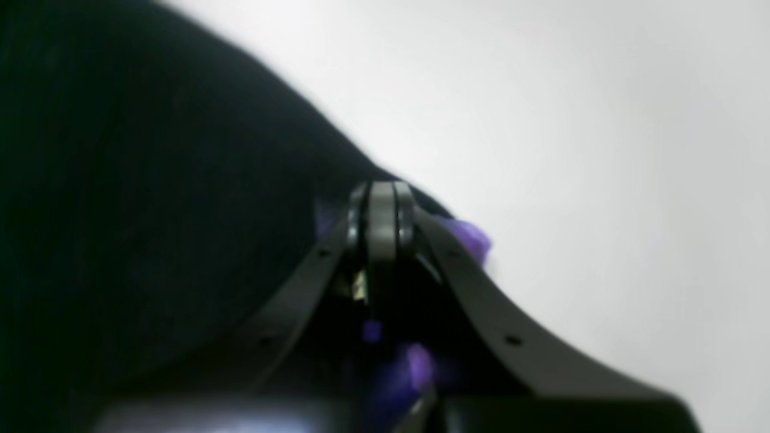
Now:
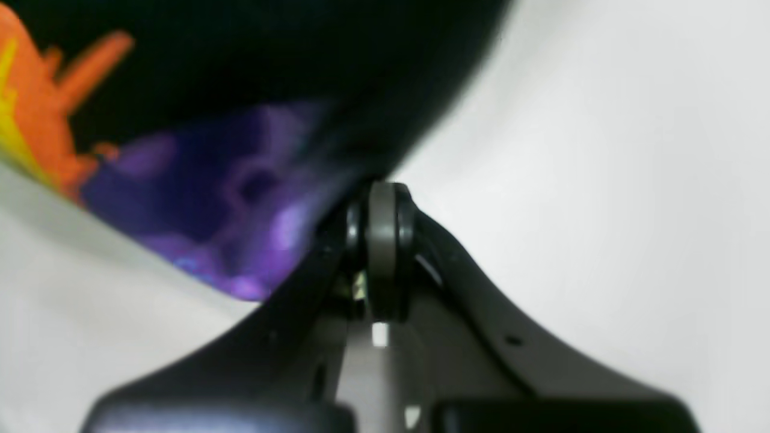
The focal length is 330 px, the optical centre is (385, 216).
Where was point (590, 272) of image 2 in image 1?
out of view
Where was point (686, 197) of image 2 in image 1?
out of view
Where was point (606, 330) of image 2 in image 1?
out of view
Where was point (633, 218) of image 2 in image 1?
out of view
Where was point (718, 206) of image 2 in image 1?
out of view
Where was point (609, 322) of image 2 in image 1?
out of view
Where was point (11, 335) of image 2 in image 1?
out of view
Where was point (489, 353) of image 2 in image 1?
on the gripper
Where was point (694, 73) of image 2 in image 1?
[638, 347]
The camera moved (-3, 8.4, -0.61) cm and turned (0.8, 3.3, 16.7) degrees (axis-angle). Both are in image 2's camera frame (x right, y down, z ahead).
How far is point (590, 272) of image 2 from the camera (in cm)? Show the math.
In image 1: out of view, so can't triangulate
Depth ≈ 13.3 cm
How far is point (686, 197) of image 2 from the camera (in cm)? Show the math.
In image 1: out of view, so can't triangulate
Depth ≈ 13.4 cm
